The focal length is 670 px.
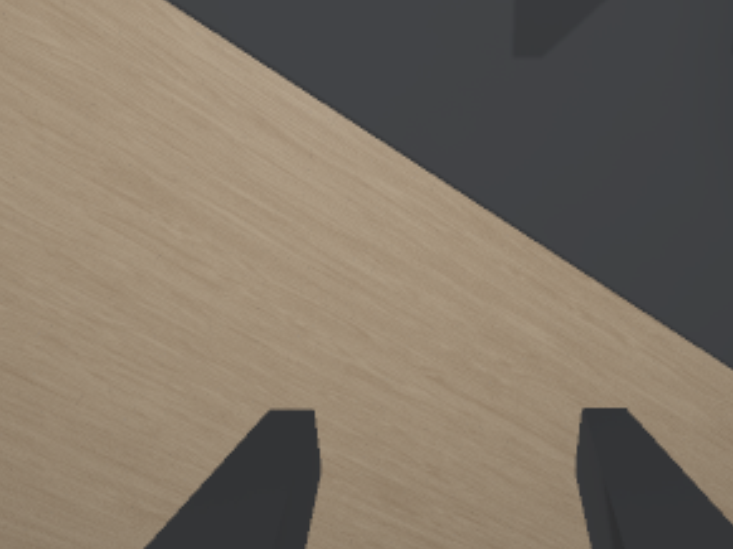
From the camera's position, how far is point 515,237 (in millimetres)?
991

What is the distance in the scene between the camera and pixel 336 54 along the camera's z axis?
0.21m

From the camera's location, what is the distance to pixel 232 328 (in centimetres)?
112.1

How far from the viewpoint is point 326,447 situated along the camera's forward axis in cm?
123.3

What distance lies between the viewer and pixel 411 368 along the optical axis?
3.704 ft

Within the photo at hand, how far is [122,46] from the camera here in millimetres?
913

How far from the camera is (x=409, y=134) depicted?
21.6 centimetres

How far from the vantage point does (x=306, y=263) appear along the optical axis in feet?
3.44

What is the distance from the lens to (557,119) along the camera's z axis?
20.9 centimetres
